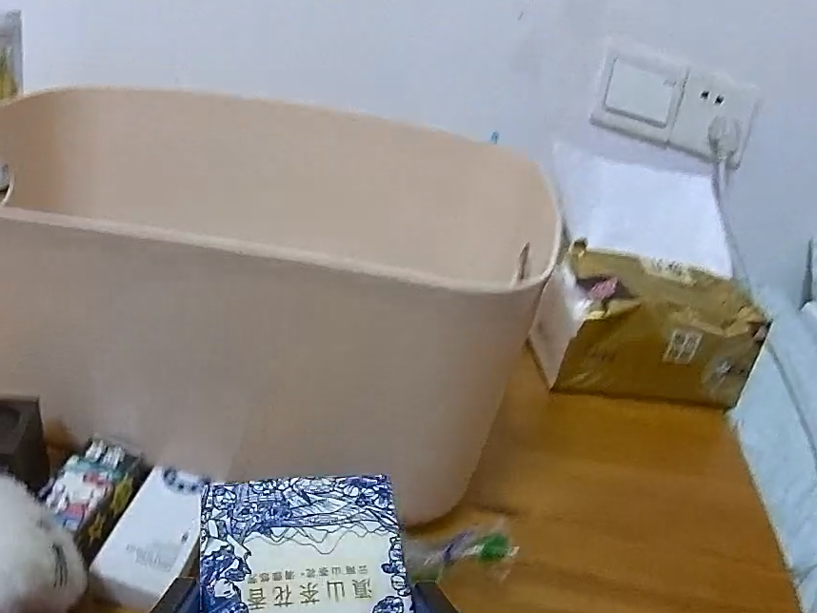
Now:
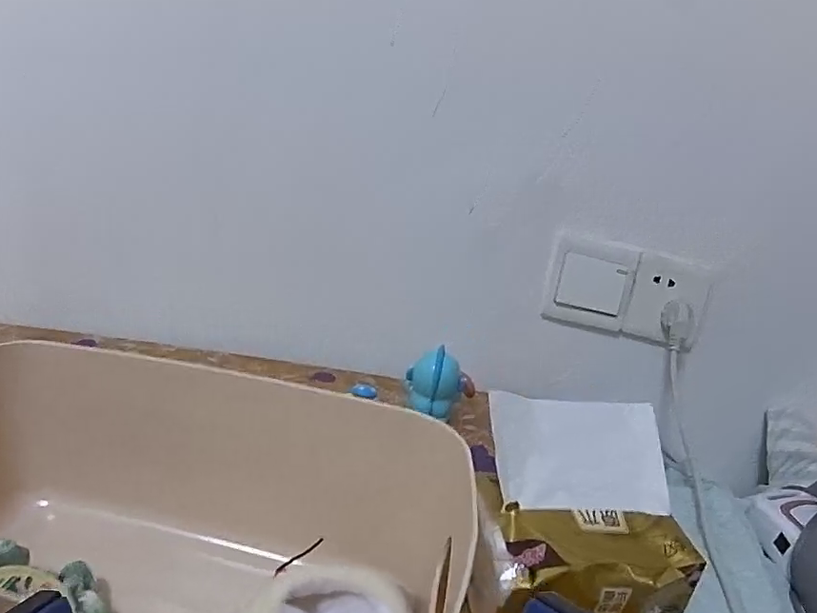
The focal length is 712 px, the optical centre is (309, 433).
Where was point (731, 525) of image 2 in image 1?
[783, 318]
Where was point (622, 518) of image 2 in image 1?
[686, 272]
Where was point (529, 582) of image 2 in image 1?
[602, 312]
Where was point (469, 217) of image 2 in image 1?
[520, 19]
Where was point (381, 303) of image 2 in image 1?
[431, 99]
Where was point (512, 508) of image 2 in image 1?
[580, 247]
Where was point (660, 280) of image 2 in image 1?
[707, 95]
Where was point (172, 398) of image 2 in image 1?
[235, 131]
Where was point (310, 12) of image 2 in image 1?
out of view
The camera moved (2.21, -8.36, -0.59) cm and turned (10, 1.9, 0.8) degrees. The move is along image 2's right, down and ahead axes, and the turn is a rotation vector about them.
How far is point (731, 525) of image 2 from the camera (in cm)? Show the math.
Match in image 1: (783, 318)
Lens distortion: too large to triangulate
Depth by eye ≈ 47.8 cm
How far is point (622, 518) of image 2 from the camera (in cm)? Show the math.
Match in image 1: (686, 272)
Lens distortion: too large to triangulate
Depth by eye ≈ 39.7 cm
